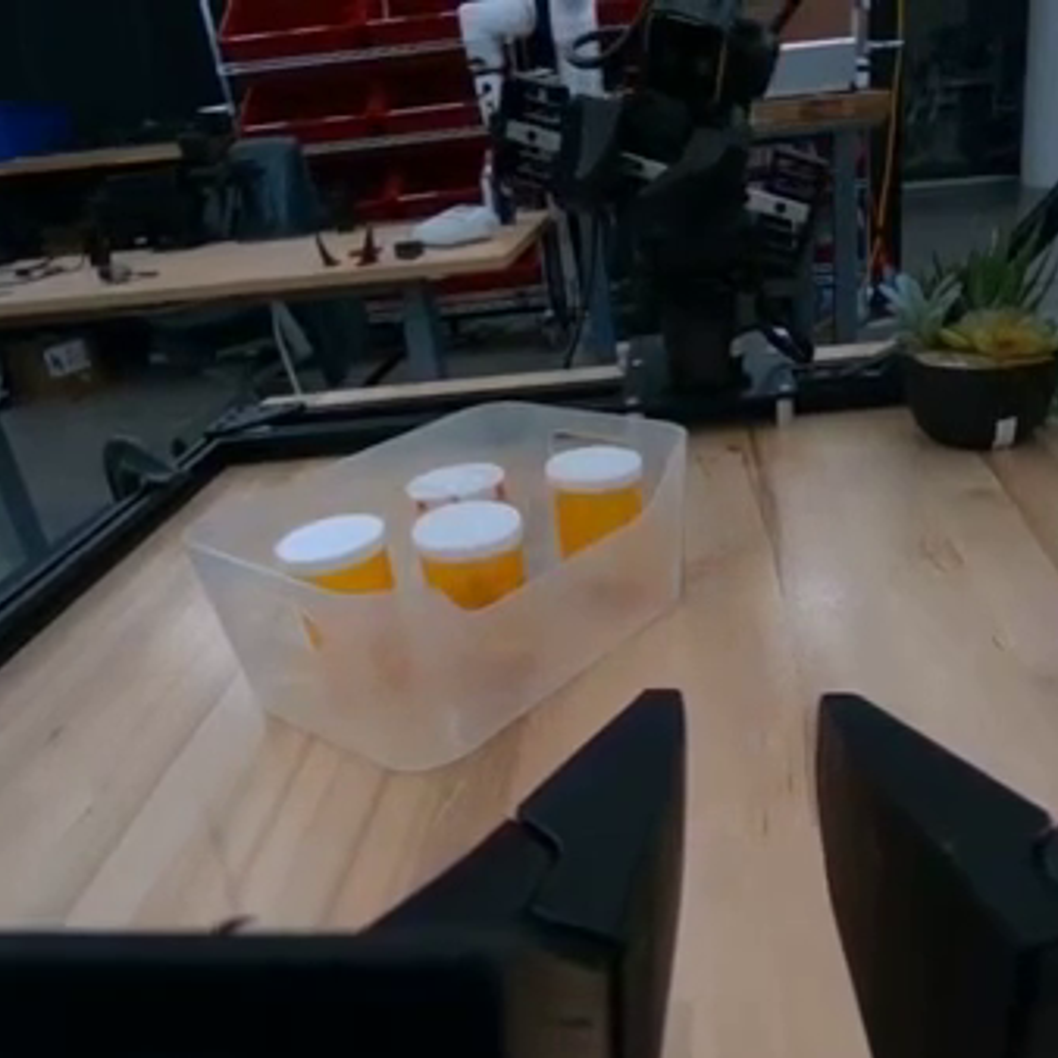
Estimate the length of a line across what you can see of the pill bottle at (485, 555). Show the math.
Physical span ≈ 4.2 cm
Edge pixels: (421, 555), (524, 555)
Apparent span = 524 - 421 = 103 px
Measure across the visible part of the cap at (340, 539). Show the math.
Physical span ≈ 4.4 cm
Edge pixels: (280, 560), (384, 525)
Apparent span = sqrt((384 - 280)^2 + (560 - 525)^2) = 110 px
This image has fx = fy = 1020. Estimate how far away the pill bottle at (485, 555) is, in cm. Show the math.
Depth = focal length * physical span / apparent span = 1020 * 4.2 / 103 = 41.6 cm
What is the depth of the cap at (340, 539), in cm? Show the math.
Depth = focal length * physical span / apparent span = 1020 * 4.4 / 110 = 40.8 cm
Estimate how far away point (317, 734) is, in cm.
42.0
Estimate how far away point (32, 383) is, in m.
3.802
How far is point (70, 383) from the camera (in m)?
3.897
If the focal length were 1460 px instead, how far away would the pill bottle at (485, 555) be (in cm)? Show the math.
Depth = focal length * physical span / apparent span = 1460 * 4.2 / 103 = 59.5 cm
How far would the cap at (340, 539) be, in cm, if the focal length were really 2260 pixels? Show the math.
Depth = focal length * physical span / apparent span = 2260 * 4.4 / 110 = 90.4 cm
